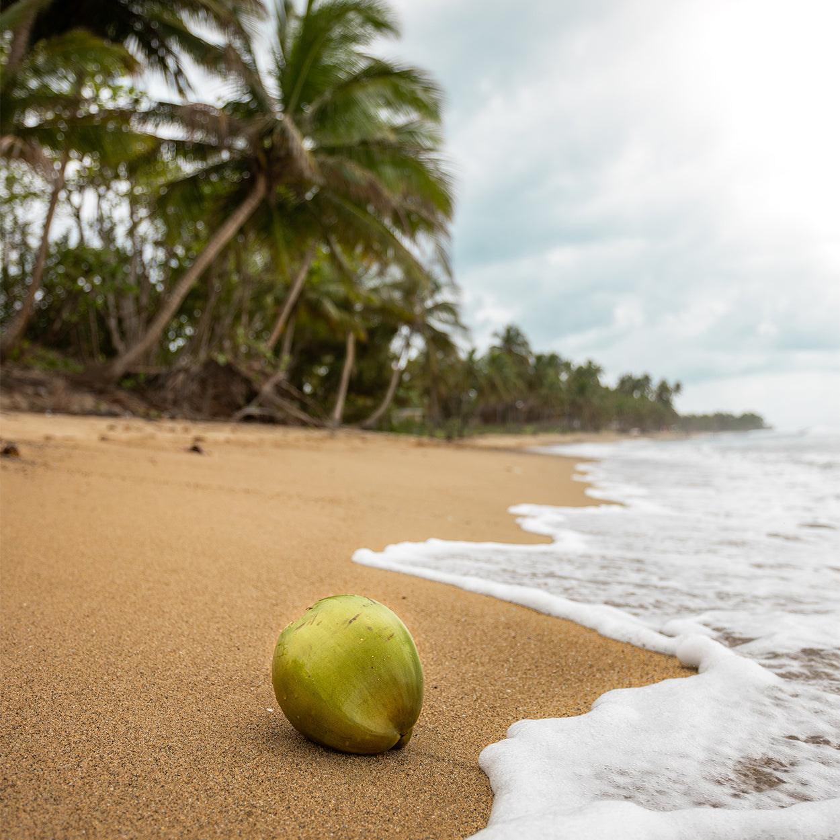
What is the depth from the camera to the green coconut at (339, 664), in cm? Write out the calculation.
Edges: (351, 594), (351, 753)
Physical size parallel to the image plane ≈ 27.5 cm
Size in the image = 753 - 594 = 159 px
Focal length ≈ 550 px
Depth = focal length * physical size / size in the image = 550 * 27.5 / 159 = 95.1 cm
